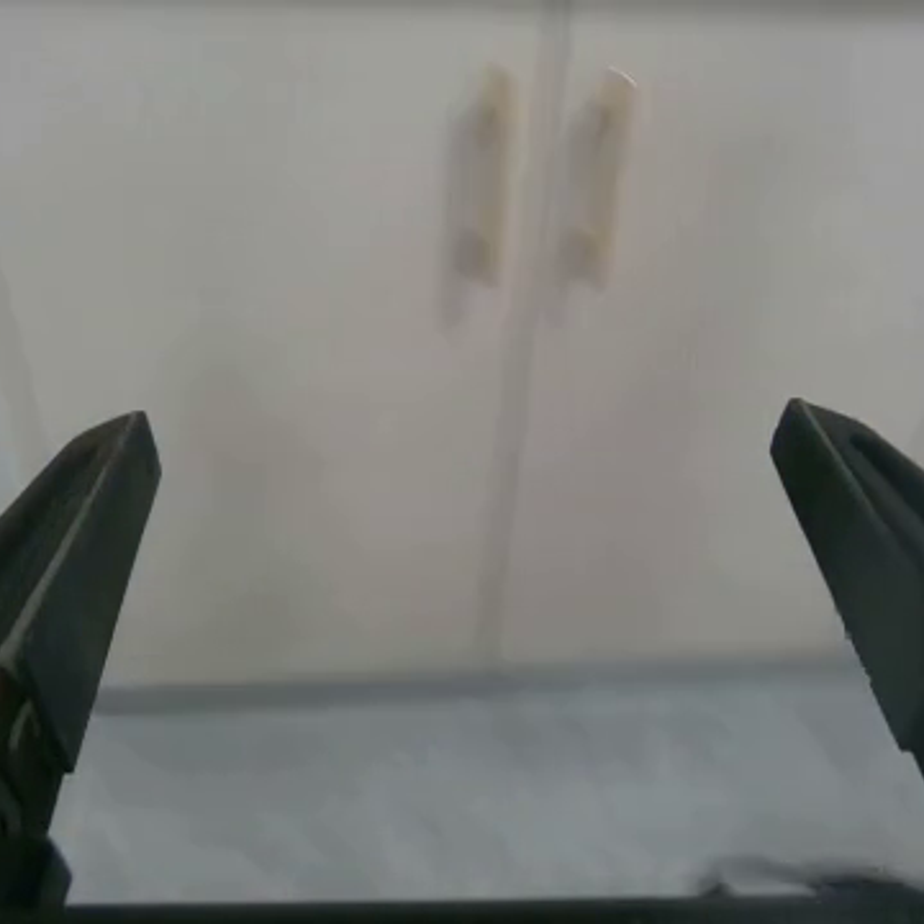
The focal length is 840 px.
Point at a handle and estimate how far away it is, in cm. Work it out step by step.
Position in the image: (619, 91)
Edges: (587, 279), (619, 73)
Apparent size = √((619 − 587)² + (279 − 73)²) = 208 px
Actual size ≈ 15.2 cm
Distance = focal length × actual size / apparent size = 840 × 15.2 / 208 = 61.4 cm
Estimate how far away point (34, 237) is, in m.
0.614
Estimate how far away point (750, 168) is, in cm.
64.0
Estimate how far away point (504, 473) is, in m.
0.788
